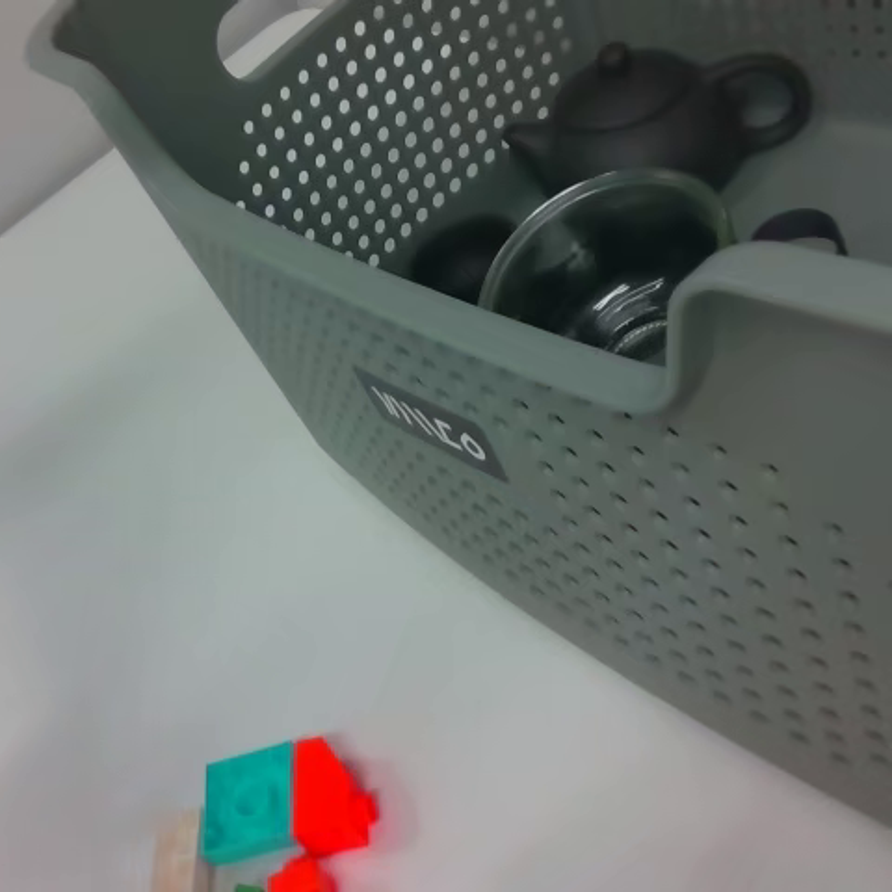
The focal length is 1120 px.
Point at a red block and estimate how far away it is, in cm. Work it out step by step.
Location: (337, 816)
Edges: (292, 798), (372, 798)
Apparent span = 372 - 292 = 80 px
Physical span ~ 2.4 cm
Distance = focal length * physical span / apparent span = 1120 * 2.4 / 80 = 33.6 cm
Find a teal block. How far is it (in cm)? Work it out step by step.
Location: (249, 788)
Edges: (247, 755), (247, 857)
Apparent span = 857 - 755 = 102 px
Physical span ~ 3.1 cm
Distance = focal length * physical span / apparent span = 1120 * 3.1 / 102 = 34.0 cm
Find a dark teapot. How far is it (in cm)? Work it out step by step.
Location: (642, 106)
Edges: (548, 117), (809, 114)
Apparent span = sqrt((809 - 548)**2 + (117 - 114)**2) = 261 px
Physical span ~ 10.2 cm
Distance = focal length * physical span / apparent span = 1120 * 10.2 / 261 = 43.8 cm
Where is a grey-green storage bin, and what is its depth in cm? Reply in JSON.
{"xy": [688, 515], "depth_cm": 22.1}
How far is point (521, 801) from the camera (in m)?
0.320
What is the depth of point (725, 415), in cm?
18.6
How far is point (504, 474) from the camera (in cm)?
27.4
